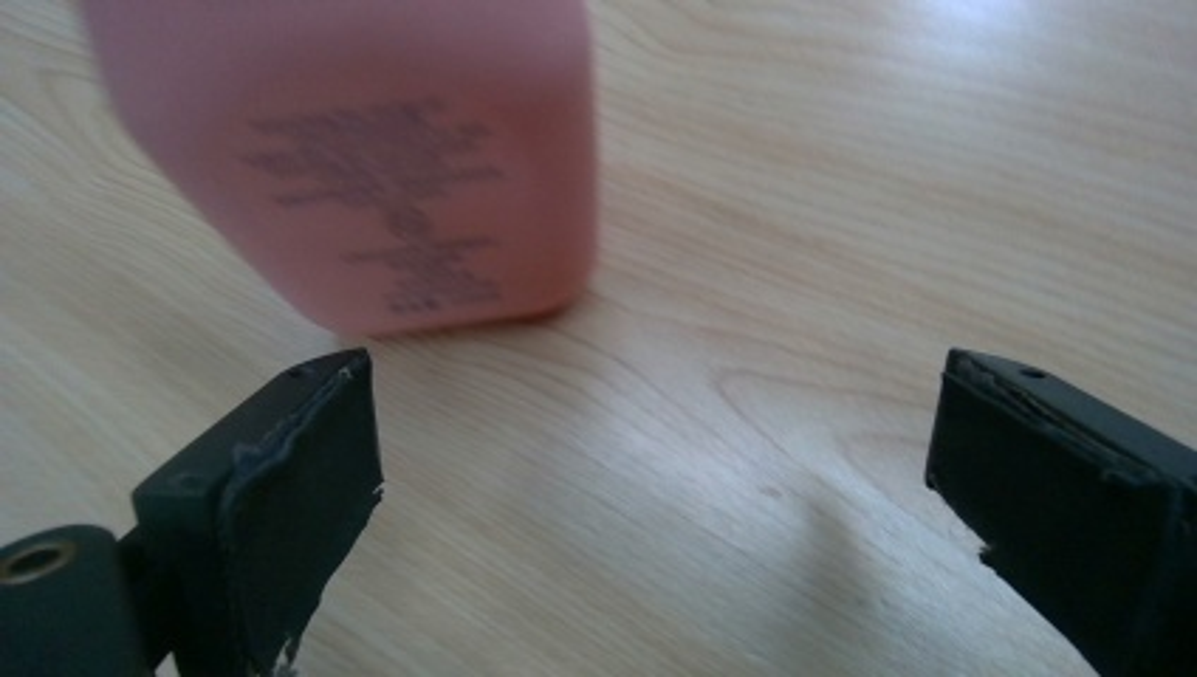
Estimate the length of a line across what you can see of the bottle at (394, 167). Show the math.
Real span ≈ 6.4 cm
Opposite edges: (162, 167), (594, 167)
Apparent span = 594 - 162 = 432 px
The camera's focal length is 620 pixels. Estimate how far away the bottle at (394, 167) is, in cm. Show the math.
Distance = focal length * real span / apparent span = 620 * 6.4 / 432 = 9.2 cm
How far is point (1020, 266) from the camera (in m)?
0.14
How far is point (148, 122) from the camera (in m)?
0.08
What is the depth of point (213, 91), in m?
0.08
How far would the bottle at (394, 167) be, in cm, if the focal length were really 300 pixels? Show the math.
Distance = focal length * real span / apparent span = 300 * 6.4 / 432 = 4.4 cm
